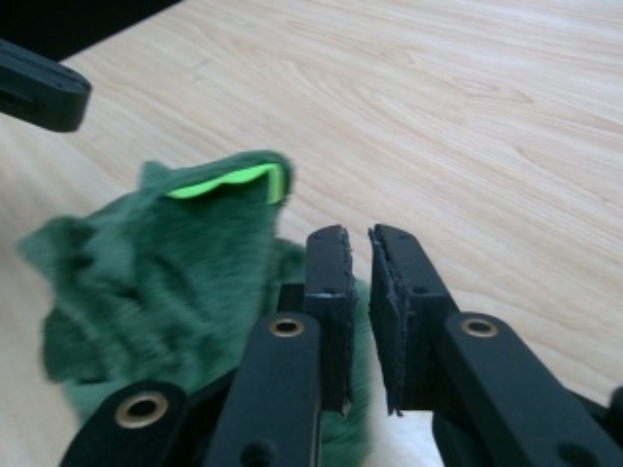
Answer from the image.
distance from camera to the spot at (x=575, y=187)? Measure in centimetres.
23.1 centimetres
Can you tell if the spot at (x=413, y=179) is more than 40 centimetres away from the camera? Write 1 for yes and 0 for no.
0
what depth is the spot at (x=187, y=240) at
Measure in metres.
0.158 metres
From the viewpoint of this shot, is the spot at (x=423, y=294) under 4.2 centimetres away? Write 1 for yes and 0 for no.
0
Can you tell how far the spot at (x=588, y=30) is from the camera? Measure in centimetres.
32.9 centimetres
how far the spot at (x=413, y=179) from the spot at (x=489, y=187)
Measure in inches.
1.7 inches
